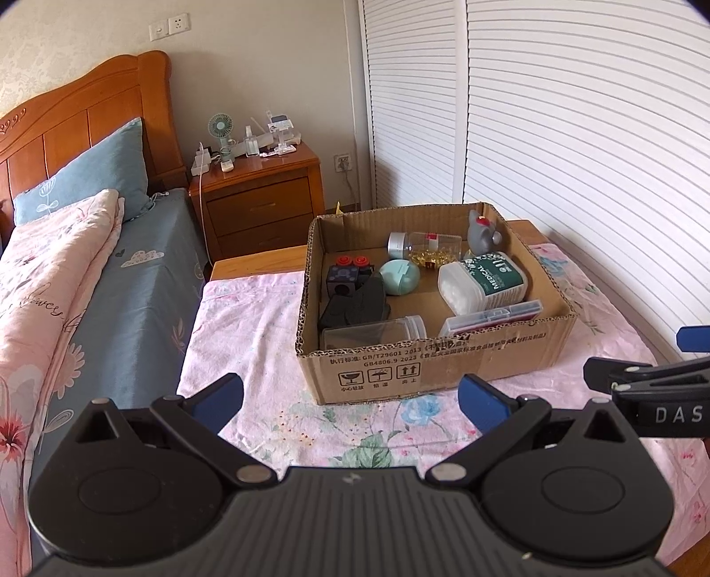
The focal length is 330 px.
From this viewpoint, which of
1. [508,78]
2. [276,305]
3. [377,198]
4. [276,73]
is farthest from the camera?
[377,198]

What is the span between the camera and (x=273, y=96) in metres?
1.221

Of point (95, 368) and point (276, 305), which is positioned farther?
point (95, 368)

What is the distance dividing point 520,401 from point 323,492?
0.072 m

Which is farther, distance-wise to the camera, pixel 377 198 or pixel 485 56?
pixel 377 198

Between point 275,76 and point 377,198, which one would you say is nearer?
point 275,76

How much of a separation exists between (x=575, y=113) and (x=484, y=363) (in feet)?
1.620

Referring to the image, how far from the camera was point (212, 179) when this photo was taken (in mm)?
1038

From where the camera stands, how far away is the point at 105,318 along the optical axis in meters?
0.565

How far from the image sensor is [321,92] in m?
1.285

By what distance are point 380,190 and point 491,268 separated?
128.6cm

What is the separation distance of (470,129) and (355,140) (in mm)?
878

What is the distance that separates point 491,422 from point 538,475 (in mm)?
54

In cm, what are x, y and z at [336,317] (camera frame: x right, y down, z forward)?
(-1.7, 2.1, 35.4)

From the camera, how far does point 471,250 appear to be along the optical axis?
1.287 feet

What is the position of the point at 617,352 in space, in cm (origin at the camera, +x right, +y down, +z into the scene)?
(31.4, 6.5, 29.5)

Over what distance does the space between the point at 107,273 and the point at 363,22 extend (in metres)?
1.372

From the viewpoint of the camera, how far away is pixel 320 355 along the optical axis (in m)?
0.251

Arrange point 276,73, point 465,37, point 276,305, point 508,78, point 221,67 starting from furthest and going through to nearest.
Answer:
point 276,73 → point 221,67 → point 465,37 → point 508,78 → point 276,305

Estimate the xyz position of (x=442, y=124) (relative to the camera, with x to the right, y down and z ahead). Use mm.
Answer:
(270, -517, 869)

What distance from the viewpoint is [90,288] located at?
63.7cm

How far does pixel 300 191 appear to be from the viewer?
1.151 meters

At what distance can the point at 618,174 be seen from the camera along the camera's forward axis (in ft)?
1.255
